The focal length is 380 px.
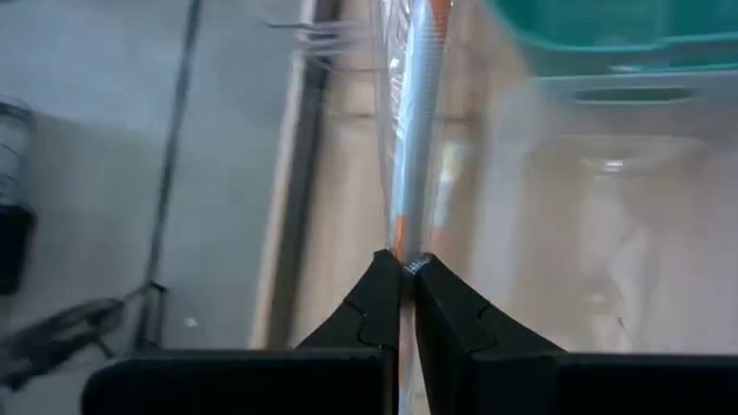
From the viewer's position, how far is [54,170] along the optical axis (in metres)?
2.13

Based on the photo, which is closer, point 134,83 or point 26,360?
point 26,360

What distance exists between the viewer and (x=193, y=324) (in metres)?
1.57

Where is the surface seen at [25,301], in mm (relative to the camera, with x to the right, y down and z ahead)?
(-1933, 527, 2124)

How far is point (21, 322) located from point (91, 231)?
758 millimetres

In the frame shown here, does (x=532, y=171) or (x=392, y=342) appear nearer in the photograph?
(x=392, y=342)

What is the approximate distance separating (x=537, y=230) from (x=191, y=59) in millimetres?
1885

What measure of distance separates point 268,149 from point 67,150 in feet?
4.65

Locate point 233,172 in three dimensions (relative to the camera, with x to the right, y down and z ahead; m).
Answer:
(-0.555, -0.142, 1.566)

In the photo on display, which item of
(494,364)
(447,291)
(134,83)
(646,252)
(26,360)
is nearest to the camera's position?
(494,364)

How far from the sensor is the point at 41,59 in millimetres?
2303

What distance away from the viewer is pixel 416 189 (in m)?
0.10

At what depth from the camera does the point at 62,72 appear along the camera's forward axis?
2.20 metres

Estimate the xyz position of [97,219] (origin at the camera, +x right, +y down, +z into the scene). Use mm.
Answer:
(-1385, 63, 1928)

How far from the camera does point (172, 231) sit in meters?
1.68

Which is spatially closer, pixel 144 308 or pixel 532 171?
pixel 532 171

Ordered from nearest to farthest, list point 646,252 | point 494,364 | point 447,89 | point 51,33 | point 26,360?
1. point 494,364
2. point 646,252
3. point 447,89
4. point 26,360
5. point 51,33

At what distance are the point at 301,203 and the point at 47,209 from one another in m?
2.48

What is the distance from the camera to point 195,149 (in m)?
1.68

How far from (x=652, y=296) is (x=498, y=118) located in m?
0.16

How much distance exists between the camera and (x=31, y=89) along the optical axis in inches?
91.23

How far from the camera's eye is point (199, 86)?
1714mm

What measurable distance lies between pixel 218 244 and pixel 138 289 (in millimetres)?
529
